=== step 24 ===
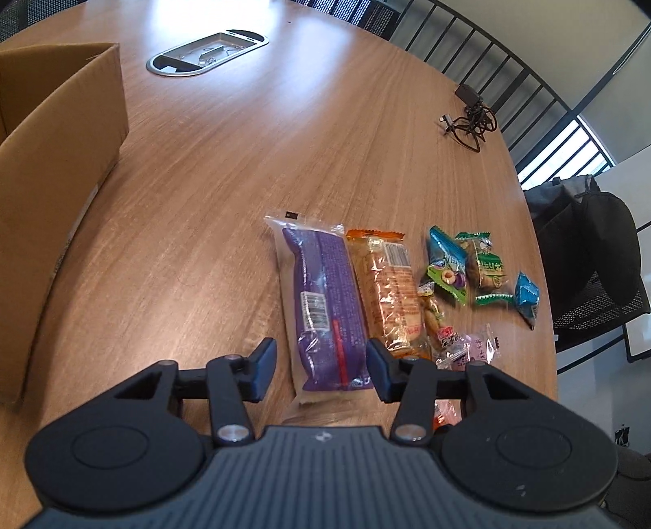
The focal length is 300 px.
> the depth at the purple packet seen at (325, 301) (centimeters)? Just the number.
17.3
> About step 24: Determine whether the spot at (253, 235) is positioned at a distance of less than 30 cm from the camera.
yep
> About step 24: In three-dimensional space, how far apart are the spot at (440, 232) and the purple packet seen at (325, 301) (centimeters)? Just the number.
16.0
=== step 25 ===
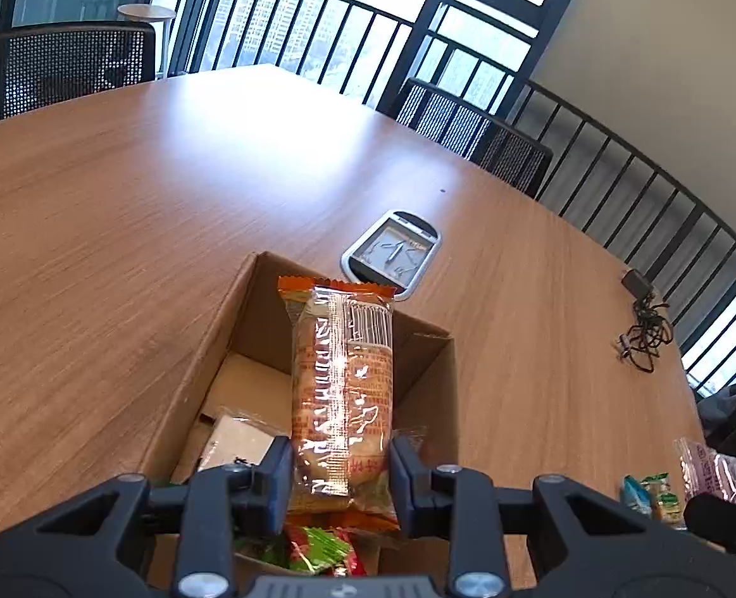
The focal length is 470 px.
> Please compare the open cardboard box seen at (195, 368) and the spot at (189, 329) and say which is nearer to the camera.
open cardboard box seen at (195, 368)
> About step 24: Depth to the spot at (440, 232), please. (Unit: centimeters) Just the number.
27.4
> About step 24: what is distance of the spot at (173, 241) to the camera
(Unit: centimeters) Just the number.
18.4
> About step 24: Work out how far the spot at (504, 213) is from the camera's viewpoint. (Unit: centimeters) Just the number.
39.9
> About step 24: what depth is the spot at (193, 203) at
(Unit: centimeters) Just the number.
20.4
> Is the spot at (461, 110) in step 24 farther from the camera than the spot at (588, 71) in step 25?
nope
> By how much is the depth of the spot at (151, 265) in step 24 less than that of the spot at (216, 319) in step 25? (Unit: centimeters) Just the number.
8.2
